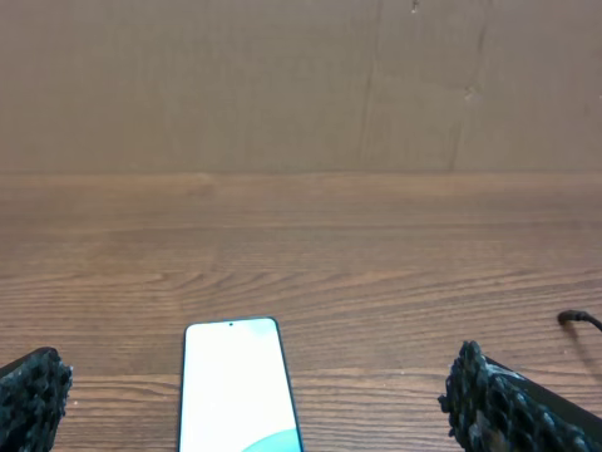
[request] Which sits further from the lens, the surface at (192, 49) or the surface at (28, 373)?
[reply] surface at (192, 49)
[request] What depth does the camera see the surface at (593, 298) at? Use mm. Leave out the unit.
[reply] 398
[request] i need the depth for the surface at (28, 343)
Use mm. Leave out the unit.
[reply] 305
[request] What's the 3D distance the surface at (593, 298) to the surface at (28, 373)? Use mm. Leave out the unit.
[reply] 457
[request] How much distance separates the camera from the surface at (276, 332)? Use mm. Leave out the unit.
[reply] 321
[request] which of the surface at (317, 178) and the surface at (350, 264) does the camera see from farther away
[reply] surface at (317, 178)
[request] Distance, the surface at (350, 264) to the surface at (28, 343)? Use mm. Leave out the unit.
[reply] 297
